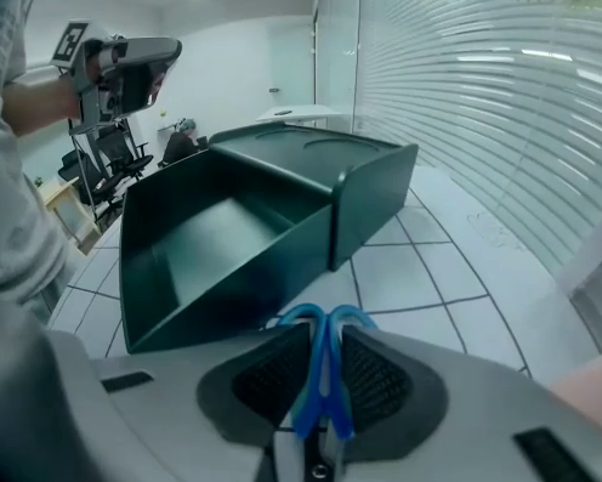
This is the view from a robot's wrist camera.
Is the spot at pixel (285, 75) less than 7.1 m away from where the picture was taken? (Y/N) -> Y
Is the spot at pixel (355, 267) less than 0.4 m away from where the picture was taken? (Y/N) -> Y
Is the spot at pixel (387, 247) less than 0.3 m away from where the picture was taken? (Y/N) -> Y
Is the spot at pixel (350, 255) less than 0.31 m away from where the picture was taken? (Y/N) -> Y
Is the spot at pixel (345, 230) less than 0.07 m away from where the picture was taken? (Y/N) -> N
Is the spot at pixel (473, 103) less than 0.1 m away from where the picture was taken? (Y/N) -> N
